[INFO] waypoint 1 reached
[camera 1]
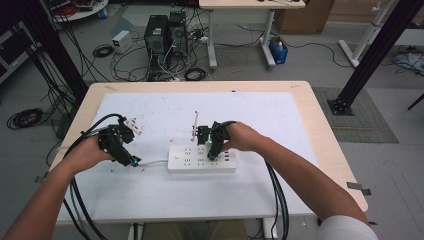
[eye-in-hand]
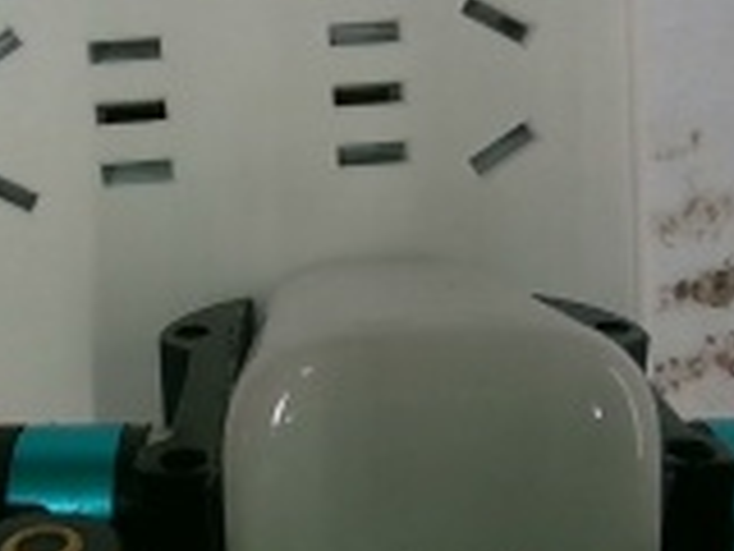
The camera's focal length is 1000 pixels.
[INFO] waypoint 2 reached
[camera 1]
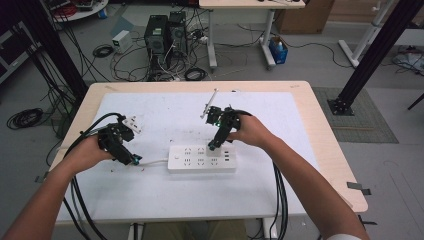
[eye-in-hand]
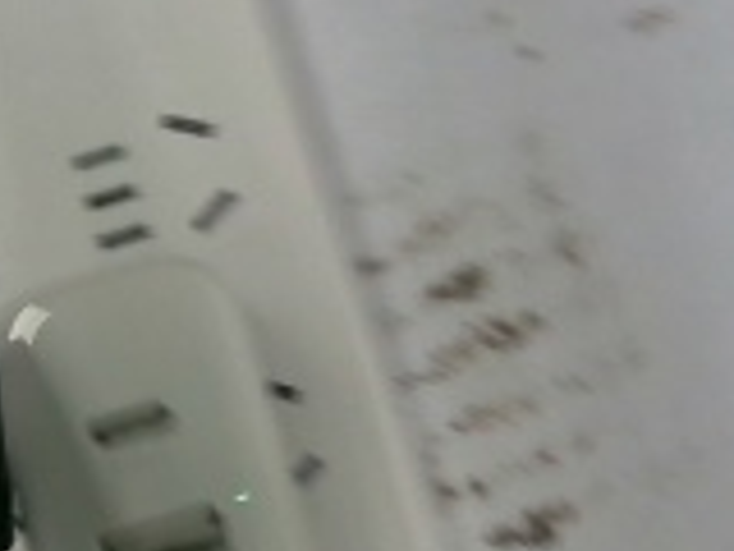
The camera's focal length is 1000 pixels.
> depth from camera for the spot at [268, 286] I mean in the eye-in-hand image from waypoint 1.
Approx. 11 cm
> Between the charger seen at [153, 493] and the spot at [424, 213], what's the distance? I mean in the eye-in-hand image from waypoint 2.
Approx. 7 cm
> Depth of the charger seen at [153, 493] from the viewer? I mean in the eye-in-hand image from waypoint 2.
Approx. 13 cm
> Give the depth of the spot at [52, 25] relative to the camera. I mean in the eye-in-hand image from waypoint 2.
Approx. 15 cm
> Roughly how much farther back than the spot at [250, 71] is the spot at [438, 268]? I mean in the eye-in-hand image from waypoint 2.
Approx. 3 cm
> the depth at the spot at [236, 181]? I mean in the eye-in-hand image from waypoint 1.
Approx. 11 cm
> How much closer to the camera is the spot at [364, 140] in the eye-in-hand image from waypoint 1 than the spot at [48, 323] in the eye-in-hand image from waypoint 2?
2 cm
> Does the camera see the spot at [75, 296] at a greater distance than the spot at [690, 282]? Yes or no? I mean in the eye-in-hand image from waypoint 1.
No
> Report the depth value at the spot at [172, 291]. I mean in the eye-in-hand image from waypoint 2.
Approx. 14 cm
